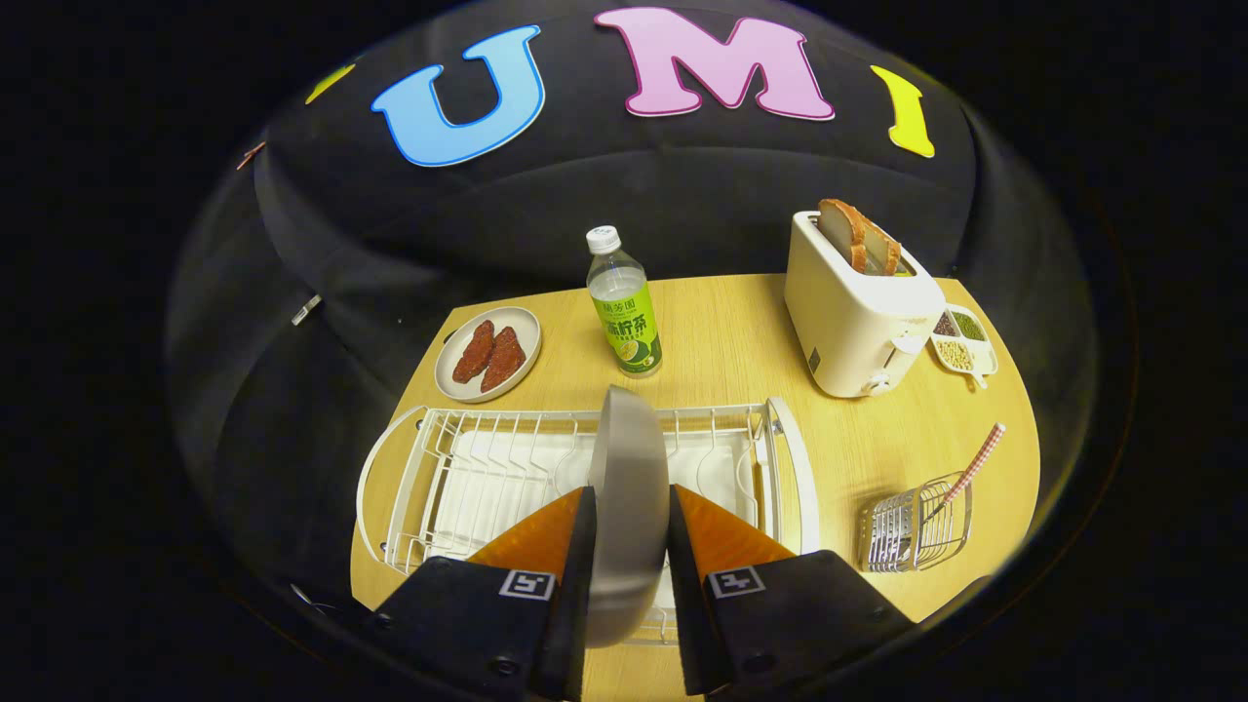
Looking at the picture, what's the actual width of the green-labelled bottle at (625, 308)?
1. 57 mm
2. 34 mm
1
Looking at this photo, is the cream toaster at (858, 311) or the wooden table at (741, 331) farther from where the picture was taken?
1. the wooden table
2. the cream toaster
1
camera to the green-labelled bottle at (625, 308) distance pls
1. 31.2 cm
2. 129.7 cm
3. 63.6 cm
1
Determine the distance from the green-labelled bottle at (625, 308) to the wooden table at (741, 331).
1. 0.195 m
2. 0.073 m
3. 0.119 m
1
